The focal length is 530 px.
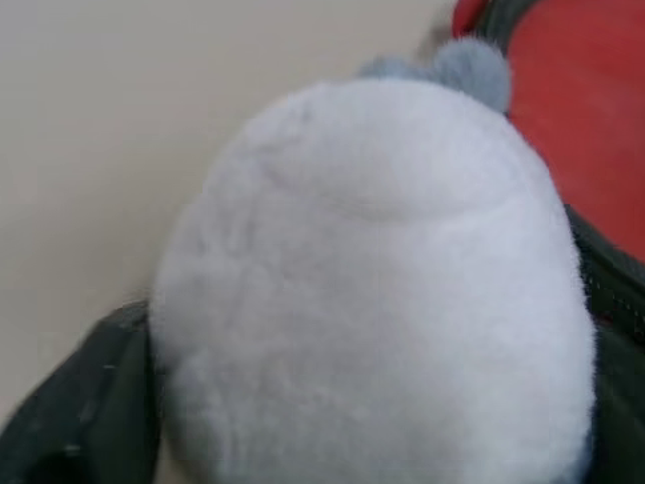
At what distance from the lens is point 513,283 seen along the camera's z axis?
0.228ft

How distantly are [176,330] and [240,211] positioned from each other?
2.0cm

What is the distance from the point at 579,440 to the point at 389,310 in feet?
0.100

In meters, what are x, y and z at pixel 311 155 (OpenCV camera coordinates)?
(-0.002, -0.012, 0.075)

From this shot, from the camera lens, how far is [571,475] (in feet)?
0.222

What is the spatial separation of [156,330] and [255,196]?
26 millimetres

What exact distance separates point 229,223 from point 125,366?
0.98 inches

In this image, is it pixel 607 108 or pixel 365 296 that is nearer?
pixel 365 296

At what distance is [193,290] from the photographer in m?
0.075

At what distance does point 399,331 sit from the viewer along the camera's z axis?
0.216 ft

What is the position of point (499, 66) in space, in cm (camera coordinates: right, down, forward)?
(3.1, -3.1, 9.5)

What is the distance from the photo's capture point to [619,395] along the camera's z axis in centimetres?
6.9

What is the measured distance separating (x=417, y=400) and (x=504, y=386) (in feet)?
0.036

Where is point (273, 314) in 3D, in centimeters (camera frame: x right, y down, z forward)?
(-0.7, 1.0, 7.0)

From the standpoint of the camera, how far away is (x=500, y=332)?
6.7 centimetres

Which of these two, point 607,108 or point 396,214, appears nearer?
point 396,214

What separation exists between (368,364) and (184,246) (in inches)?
1.31

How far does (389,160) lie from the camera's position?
0.237ft

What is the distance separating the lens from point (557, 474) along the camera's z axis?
0.067 metres

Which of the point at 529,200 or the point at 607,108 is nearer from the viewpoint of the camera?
the point at 529,200

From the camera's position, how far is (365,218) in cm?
7.1
